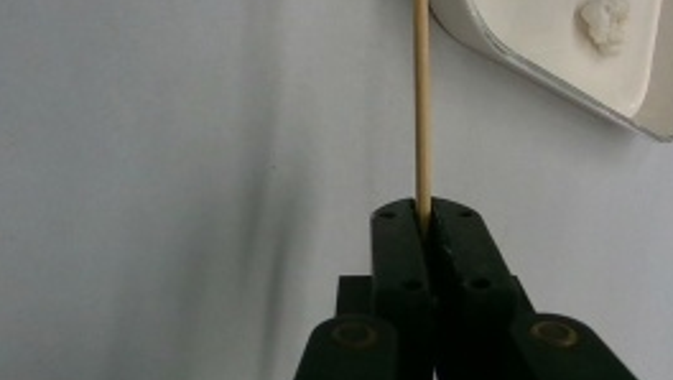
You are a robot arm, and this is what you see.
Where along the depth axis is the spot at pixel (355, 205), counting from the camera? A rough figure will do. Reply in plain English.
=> The depth is 5 inches.
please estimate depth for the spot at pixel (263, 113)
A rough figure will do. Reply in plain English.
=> 5 inches from the camera.
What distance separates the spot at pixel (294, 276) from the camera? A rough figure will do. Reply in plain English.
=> I'd estimate 5 inches.
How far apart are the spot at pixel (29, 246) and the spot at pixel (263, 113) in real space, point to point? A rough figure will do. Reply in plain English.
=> It comes to 2 inches.
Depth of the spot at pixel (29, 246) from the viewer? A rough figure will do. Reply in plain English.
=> Maybe 4 inches.
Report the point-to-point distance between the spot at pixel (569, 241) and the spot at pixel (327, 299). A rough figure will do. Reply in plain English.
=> The distance is about 4 inches.
